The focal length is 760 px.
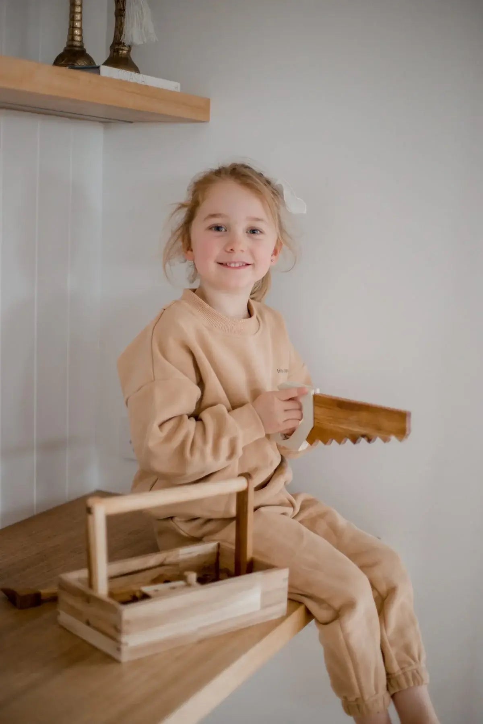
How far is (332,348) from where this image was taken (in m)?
1.32

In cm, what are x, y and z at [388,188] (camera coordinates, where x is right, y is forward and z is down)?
(24, 124, -28)

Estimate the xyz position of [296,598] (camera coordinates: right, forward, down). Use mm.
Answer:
(75, 1029, 322)

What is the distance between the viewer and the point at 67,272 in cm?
142

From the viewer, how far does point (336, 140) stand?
127 cm

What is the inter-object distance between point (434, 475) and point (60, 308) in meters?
0.73

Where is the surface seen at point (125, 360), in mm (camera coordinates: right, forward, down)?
(-173, 1130, -2)

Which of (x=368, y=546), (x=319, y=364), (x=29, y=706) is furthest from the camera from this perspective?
(x=319, y=364)

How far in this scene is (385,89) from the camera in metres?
1.22

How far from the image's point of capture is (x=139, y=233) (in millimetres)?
1457

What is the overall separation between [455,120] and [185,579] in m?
0.80

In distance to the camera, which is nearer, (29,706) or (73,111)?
(29,706)

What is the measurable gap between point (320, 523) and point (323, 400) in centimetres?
22

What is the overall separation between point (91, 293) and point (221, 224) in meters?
0.44

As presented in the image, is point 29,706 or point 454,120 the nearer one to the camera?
point 29,706

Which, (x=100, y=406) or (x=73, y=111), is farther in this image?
(x=100, y=406)

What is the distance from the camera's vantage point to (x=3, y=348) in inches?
51.1

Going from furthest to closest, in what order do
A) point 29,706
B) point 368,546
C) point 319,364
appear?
point 319,364 → point 368,546 → point 29,706

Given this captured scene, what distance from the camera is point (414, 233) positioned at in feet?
4.02

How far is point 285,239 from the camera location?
124 centimetres

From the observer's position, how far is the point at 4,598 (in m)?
1.04

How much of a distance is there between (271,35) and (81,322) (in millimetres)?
628

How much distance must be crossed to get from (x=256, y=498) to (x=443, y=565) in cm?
37
